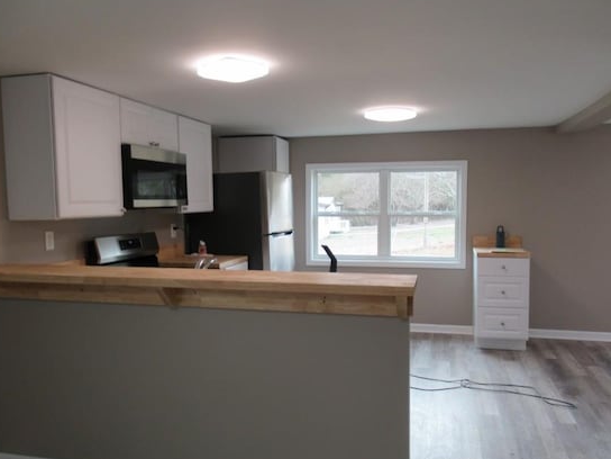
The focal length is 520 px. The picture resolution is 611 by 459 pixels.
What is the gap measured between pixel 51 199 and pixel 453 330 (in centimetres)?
414

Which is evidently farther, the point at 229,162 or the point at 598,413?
the point at 229,162

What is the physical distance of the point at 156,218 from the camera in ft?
14.4

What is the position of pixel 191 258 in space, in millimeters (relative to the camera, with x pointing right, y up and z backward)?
(-990, -250, -4488)

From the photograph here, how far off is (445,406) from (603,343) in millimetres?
2439

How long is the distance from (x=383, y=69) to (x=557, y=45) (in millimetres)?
832

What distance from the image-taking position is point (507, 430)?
124 inches

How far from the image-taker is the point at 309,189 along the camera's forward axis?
18.8ft

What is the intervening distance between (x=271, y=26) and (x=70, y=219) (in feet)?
6.46

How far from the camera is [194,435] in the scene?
8.05 feet

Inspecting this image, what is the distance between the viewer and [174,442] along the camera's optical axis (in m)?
2.49

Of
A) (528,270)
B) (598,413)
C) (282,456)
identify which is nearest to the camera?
(282,456)

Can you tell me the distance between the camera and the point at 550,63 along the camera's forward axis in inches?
106

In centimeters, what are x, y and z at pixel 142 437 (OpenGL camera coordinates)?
(-81, -102, -253)

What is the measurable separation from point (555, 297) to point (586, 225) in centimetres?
77

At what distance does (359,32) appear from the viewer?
7.07ft

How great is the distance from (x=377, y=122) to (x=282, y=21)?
8.98 feet

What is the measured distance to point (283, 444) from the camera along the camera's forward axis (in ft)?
7.66

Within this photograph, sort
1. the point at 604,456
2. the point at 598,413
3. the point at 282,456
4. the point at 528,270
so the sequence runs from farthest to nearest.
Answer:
the point at 528,270, the point at 598,413, the point at 604,456, the point at 282,456

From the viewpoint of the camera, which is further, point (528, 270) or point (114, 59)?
point (528, 270)

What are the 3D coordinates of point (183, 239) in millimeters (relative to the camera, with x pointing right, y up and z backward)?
(-1134, -90, -4817)

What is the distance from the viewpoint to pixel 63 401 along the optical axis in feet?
8.62
